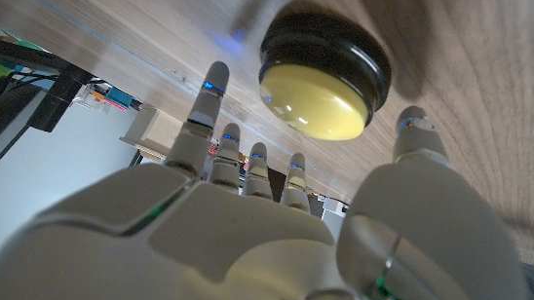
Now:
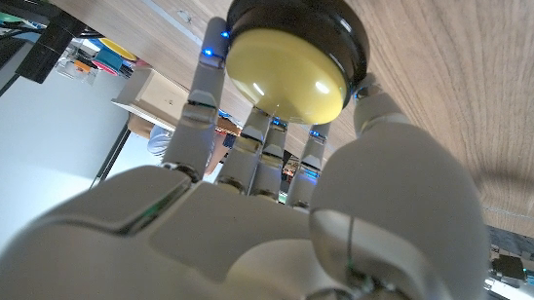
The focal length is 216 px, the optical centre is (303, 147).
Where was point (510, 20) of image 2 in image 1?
[522, 106]
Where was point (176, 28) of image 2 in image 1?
[173, 84]
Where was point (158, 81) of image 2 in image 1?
[163, 119]
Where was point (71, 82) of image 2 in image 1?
[89, 112]
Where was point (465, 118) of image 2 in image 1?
[477, 176]
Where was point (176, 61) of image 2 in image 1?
[177, 106]
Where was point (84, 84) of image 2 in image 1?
[100, 113]
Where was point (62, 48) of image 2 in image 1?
[72, 95]
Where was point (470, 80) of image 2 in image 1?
[480, 148]
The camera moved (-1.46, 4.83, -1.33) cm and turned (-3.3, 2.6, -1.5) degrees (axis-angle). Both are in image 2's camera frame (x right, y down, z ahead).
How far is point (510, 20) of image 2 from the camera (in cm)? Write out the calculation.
Same point in image 1: (522, 106)
Lens distortion: small, but non-square pixels can throw off triangulation
Depth by eye ≈ 13.4 cm
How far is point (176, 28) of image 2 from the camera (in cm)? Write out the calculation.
Same point in image 1: (173, 84)
Lens distortion: small, but non-square pixels can throw off triangulation
Depth by eye ≈ 29.3 cm
